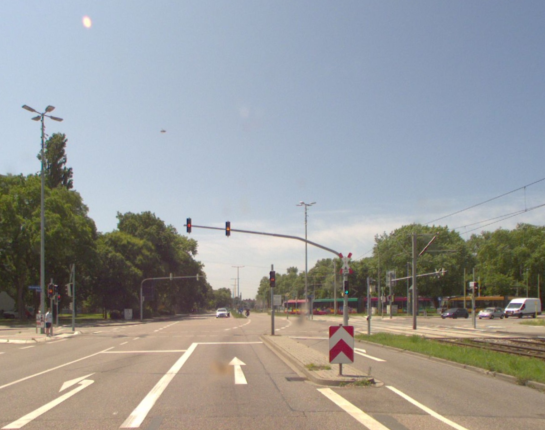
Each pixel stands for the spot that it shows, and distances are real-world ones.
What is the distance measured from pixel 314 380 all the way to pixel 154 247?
54.0 meters

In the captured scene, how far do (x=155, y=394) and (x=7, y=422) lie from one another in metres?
2.51

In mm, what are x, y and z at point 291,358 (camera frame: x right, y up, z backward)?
(477, -3903, -11855)

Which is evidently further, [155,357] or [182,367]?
[155,357]

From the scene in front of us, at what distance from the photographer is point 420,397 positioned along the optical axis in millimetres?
7318

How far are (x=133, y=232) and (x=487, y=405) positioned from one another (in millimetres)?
61231

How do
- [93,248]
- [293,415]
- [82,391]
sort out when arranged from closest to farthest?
[293,415], [82,391], [93,248]

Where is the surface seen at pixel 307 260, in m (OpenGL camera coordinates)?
(3.88, -5.63, -55.17)

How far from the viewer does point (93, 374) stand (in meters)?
9.36

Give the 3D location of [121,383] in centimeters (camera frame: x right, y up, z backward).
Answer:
(-313, -335, -826)

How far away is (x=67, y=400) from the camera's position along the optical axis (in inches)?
259

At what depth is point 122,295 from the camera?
56.5 metres

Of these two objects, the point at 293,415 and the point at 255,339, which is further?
the point at 255,339

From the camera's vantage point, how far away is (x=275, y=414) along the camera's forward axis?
576 centimetres

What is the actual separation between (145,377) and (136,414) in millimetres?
3520

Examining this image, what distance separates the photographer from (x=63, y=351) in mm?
15246

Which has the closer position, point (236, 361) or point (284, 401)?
point (284, 401)

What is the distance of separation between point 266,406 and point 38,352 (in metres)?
12.4

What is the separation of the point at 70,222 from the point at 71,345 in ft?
122

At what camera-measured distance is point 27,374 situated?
941 centimetres

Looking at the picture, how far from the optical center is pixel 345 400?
6.87 meters

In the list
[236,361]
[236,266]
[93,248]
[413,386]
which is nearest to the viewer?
[413,386]

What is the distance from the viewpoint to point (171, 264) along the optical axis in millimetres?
64222
